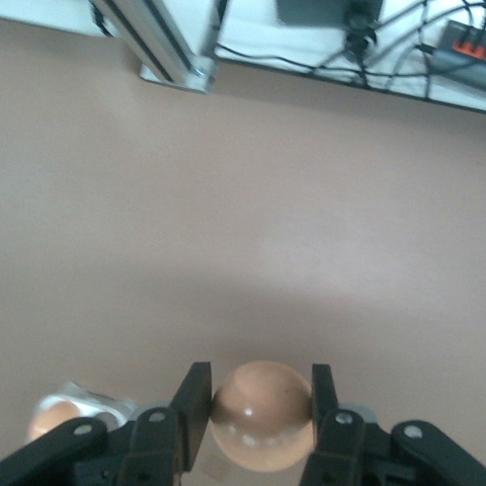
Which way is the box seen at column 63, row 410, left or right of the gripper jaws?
Left.

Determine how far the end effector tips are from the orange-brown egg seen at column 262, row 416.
~18 millimetres.

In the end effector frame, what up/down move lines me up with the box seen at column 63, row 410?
Down: 141 millimetres.

